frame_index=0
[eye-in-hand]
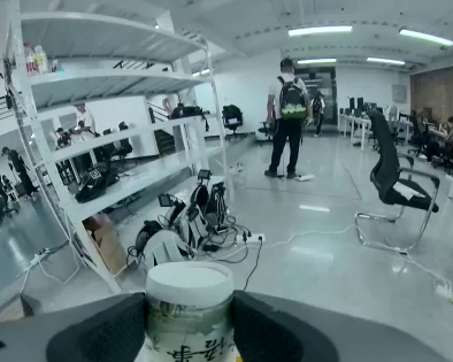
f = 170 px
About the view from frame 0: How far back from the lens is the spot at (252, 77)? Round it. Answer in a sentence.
Measured from the camera, the spot at (252, 77) is 5.5 metres away.
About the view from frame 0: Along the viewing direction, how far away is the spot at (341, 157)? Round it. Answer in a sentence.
The distance from the camera to the spot at (341, 157) is 3.7 metres.
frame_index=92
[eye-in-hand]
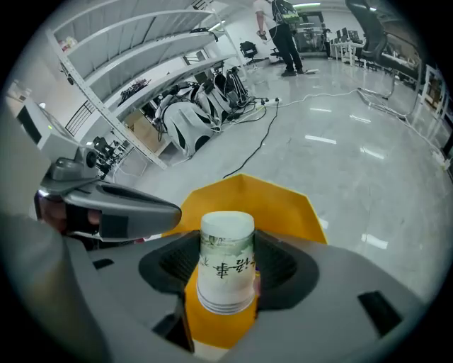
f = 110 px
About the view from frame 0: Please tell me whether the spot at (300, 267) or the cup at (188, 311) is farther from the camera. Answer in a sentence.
When the spot at (300, 267) and the cup at (188, 311) are compared by camera distance, the farther is the spot at (300, 267).
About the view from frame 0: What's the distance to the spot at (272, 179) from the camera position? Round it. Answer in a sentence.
From where the picture was taken, the spot at (272, 179) is about 2.8 metres away.
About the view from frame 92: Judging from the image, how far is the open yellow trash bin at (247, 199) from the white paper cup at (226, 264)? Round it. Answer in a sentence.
The distance separating the open yellow trash bin at (247, 199) and the white paper cup at (226, 264) is roughly 0.1 metres.
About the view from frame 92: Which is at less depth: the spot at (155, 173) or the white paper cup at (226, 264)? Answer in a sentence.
Depth-wise, of the spot at (155, 173) and the white paper cup at (226, 264), the nearer is the white paper cup at (226, 264).
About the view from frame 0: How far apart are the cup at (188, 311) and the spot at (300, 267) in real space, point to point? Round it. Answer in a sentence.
The cup at (188, 311) and the spot at (300, 267) sit about 1.3 metres from each other.
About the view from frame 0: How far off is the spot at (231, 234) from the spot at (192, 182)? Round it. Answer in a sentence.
The 3D distance between the spot at (192, 182) and the spot at (231, 234) comes to 1.3 metres.
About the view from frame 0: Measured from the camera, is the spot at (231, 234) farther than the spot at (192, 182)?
No.
